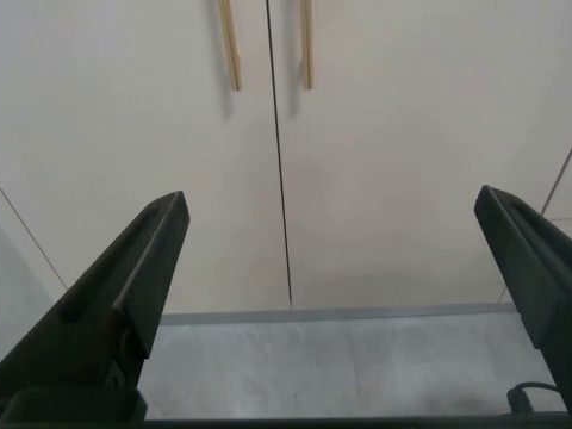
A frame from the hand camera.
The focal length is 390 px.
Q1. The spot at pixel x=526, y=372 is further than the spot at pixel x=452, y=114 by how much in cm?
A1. 22.0 cm

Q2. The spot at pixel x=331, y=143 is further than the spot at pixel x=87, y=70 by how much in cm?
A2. 6.6 cm

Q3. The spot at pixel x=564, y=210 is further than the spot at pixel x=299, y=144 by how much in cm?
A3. 7.7 cm

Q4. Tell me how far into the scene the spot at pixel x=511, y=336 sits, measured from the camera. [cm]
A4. 76.0 cm

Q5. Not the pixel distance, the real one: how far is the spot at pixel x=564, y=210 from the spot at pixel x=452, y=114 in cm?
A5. 27.5 cm

